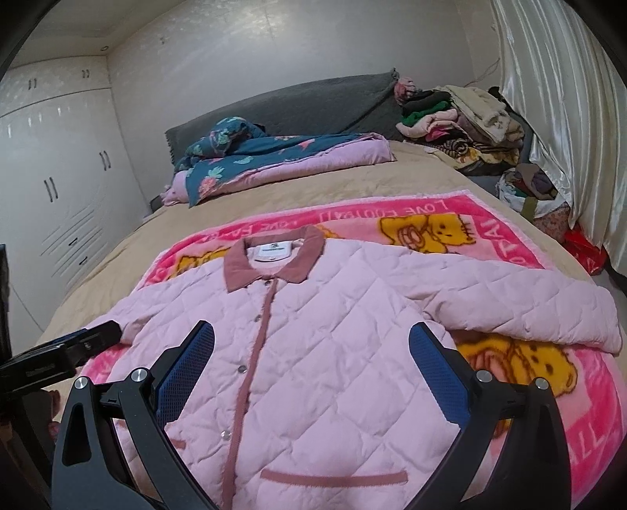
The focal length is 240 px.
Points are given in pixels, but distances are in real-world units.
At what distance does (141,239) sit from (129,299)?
0.755m

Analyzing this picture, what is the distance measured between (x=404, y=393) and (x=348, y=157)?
1.170 metres

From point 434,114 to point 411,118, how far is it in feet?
0.625

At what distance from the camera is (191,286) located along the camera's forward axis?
485mm

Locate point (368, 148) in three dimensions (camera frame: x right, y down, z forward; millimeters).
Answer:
(296, -575, 1162)

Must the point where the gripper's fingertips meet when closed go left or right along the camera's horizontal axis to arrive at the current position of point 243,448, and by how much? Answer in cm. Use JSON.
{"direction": "left", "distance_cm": 7.4}

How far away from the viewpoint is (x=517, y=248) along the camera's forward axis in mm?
378

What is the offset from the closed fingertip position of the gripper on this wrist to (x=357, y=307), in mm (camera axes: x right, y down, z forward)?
(65, 38, 217)

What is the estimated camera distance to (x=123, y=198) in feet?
6.649

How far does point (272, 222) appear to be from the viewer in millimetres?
732

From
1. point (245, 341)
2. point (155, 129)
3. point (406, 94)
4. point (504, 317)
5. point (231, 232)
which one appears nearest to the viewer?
point (504, 317)

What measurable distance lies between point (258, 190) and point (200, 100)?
1.524 metres

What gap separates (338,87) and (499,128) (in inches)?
51.16

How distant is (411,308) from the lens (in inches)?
11.77

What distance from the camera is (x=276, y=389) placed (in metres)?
0.254

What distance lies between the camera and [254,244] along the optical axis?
59.0cm

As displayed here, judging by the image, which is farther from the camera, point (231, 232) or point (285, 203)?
point (285, 203)

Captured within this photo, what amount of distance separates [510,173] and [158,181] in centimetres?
326.1

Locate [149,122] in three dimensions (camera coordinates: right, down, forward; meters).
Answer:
(-1.757, -1.460, 1.857)

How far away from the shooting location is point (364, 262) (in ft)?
1.428

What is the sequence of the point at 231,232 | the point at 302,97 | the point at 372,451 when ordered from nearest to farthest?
the point at 372,451
the point at 231,232
the point at 302,97

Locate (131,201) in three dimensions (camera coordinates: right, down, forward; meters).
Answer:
(-2.097, -0.640, 2.154)

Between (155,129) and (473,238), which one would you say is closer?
(473,238)

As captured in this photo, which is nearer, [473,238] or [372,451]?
[372,451]

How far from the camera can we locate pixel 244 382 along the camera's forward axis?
0.882 feet

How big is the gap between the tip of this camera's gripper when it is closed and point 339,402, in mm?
157

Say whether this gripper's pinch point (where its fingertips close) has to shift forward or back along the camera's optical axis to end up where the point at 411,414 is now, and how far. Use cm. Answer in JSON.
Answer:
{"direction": "forward", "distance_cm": 6.1}
